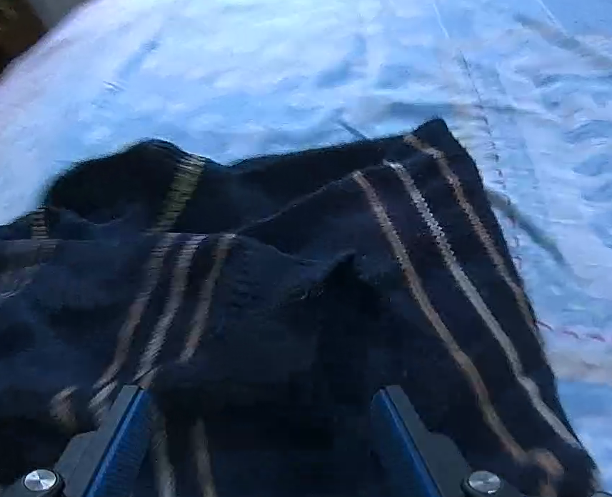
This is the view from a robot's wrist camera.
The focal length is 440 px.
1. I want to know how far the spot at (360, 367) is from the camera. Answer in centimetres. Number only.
15.5
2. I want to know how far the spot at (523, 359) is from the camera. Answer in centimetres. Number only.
14.1
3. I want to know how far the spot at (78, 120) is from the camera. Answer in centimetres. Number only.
42.6
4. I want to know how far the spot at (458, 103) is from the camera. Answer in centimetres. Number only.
27.3
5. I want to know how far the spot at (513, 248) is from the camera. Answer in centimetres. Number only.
19.4
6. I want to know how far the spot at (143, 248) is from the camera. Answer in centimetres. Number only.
22.2
